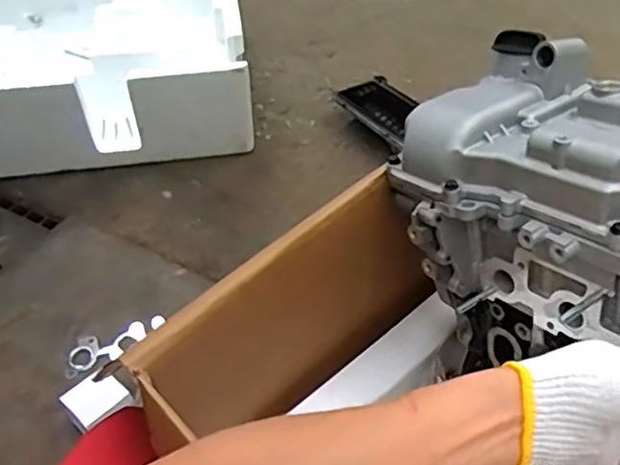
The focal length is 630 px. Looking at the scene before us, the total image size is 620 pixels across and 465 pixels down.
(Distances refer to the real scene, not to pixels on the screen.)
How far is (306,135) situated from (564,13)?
2.834ft

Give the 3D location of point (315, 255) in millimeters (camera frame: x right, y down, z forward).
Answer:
(6, 23, 613)

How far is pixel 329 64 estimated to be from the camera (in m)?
1.685

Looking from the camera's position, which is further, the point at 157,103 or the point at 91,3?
the point at 91,3

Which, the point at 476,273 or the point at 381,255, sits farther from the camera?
the point at 381,255

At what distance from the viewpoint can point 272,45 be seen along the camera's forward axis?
1.705 m

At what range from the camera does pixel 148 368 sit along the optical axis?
49.4 centimetres

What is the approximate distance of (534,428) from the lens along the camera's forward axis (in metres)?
0.402

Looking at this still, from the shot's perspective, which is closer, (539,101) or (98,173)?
(539,101)

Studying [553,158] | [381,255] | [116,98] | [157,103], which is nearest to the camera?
[553,158]

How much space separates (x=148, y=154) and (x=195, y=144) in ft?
0.336

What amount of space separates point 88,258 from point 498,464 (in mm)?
943

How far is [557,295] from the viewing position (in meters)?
0.559

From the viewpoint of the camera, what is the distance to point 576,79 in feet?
1.997

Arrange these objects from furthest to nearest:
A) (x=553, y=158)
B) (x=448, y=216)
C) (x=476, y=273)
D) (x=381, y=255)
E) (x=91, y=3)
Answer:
(x=91, y=3) > (x=381, y=255) > (x=476, y=273) > (x=448, y=216) > (x=553, y=158)

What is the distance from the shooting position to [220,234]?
4.191ft

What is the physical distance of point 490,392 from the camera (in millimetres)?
414

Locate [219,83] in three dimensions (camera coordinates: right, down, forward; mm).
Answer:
(-180, -294, 1268)

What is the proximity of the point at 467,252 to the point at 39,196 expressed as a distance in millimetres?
999

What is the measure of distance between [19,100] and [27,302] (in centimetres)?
39.4

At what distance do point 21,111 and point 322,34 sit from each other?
849 millimetres

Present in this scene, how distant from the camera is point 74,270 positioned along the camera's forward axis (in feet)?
3.761

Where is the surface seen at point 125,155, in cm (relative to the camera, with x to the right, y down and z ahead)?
(-39.0, -16.0, 134.1)
